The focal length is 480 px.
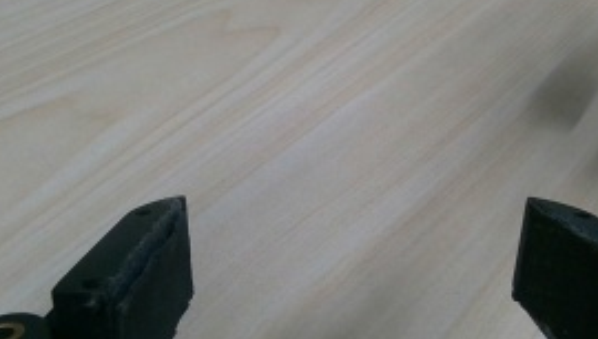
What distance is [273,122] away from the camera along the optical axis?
18.5 cm

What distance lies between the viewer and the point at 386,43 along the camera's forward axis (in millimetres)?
218

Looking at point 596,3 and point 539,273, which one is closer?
point 539,273

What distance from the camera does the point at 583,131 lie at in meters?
0.202

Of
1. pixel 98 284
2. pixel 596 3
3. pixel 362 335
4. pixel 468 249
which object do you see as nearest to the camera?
pixel 98 284

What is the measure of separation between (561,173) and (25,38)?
0.716ft

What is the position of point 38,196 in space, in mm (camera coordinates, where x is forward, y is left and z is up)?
(157, 84, -9)

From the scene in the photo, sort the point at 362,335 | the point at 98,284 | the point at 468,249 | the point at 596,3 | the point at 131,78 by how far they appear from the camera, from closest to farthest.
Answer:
the point at 98,284 → the point at 362,335 → the point at 468,249 → the point at 131,78 → the point at 596,3

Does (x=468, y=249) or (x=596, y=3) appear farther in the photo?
(x=596, y=3)

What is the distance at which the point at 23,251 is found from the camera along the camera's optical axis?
146 millimetres

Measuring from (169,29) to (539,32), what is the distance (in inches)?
6.89

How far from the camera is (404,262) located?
0.158 meters

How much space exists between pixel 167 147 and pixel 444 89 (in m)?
0.117

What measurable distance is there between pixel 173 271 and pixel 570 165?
6.63 inches

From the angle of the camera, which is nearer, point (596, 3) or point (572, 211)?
point (572, 211)

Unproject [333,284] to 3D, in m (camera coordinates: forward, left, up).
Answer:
(0.151, -0.011, -0.037)

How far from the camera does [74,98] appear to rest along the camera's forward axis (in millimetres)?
180

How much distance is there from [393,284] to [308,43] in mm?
112

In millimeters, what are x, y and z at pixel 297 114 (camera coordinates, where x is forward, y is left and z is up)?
(189, 0, 21)

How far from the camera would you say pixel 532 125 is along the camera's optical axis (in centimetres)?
20.1

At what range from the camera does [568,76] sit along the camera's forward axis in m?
0.221

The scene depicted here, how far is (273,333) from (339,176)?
62 mm

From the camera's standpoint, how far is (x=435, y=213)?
17.1 cm
